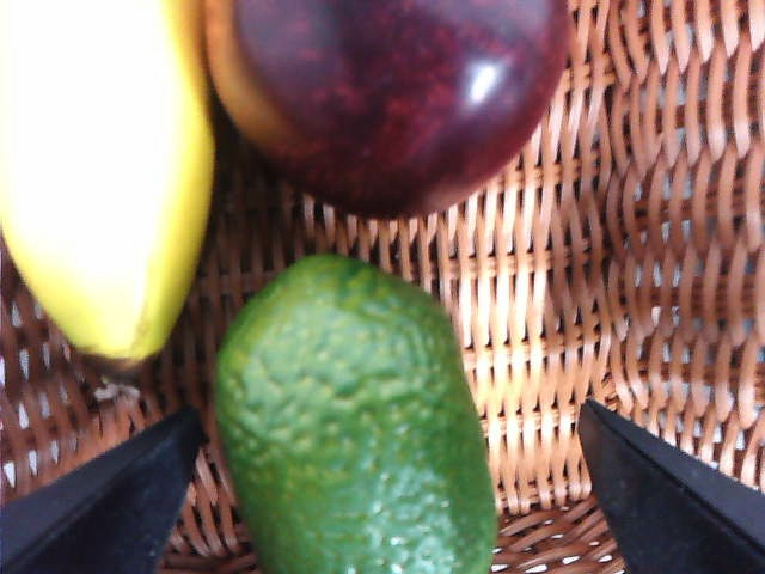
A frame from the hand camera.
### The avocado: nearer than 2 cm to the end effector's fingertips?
Nope.

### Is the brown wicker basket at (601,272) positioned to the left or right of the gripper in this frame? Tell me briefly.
right

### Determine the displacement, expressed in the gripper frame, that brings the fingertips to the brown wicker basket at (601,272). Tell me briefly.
Shift 5.8 cm right, 2.2 cm up and 3.9 cm forward.

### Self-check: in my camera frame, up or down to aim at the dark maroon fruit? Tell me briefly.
Direction: up.

